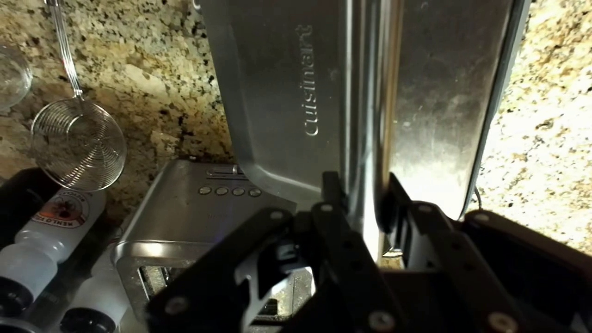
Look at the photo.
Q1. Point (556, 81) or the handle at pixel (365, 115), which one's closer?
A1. handle at pixel (365, 115)

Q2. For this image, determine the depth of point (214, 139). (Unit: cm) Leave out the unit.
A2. 53.3

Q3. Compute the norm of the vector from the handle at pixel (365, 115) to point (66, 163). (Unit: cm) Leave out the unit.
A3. 59.7

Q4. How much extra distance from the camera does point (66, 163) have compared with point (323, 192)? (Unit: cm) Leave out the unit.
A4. 41.6

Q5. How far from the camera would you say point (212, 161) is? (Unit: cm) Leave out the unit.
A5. 55.6

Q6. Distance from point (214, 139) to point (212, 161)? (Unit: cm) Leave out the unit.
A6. 4.3

